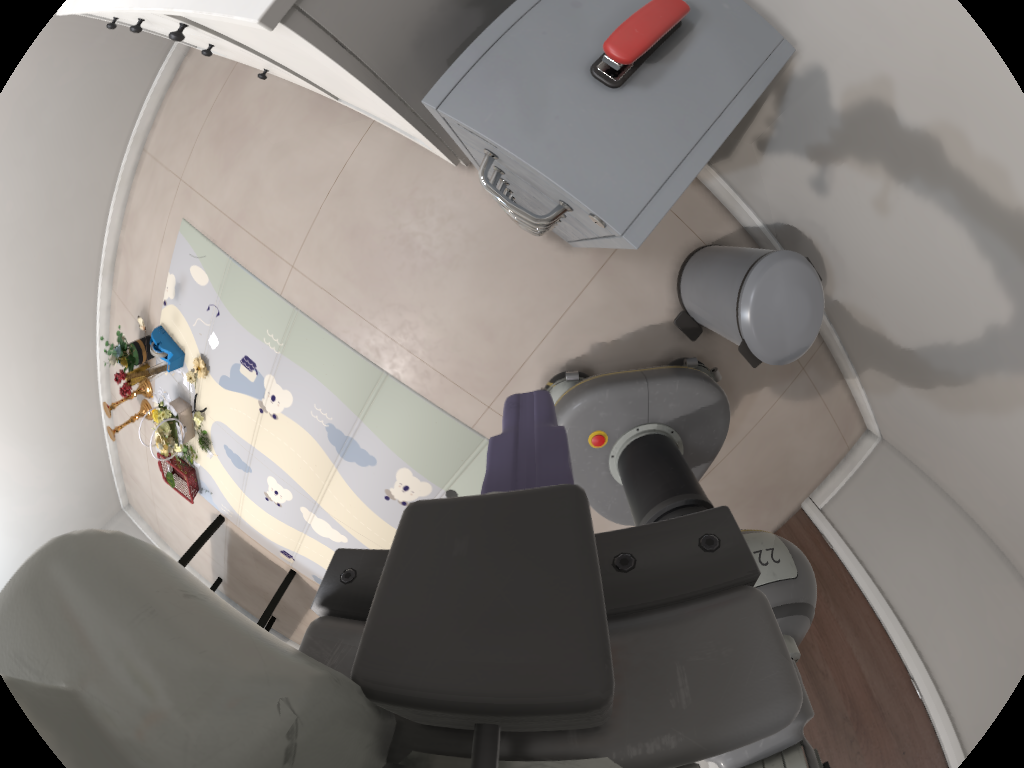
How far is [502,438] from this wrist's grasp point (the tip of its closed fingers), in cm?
3.7

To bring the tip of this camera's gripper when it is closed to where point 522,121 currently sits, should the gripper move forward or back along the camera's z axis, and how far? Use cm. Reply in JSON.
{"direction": "forward", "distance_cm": 13.0}

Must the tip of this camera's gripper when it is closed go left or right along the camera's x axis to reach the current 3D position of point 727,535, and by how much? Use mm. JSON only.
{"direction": "right", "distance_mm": 34}

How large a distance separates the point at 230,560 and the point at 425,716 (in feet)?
9.24

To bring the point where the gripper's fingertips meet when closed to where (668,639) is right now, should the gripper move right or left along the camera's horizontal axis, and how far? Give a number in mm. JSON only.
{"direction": "right", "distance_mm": 16}

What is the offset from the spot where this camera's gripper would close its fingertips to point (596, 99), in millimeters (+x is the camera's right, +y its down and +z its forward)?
(76, -304, 114)

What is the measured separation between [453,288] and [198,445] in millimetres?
1586

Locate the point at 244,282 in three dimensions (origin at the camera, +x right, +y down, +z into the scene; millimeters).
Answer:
(-952, -361, 977)

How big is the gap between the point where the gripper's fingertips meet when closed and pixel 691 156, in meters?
0.34

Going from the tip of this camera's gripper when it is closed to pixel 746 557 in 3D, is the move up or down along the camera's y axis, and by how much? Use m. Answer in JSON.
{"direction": "down", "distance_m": 0.018}

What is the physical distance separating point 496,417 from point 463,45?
973 millimetres

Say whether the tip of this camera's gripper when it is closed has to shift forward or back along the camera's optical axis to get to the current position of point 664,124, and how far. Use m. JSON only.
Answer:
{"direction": "forward", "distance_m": 0.117}

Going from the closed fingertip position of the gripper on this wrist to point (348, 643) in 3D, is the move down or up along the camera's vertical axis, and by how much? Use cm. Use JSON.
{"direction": "down", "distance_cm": 3.6}

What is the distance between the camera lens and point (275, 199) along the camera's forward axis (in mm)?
872

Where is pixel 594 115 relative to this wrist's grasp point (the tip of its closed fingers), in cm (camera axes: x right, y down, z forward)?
(7.4, -28.5, 12.2)

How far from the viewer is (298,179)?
84.9 centimetres

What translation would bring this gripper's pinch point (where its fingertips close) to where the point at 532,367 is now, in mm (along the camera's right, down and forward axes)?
(51, -64, 884)

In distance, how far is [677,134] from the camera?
0.28 metres

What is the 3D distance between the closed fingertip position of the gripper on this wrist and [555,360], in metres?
0.88

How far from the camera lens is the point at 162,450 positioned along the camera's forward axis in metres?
1.08
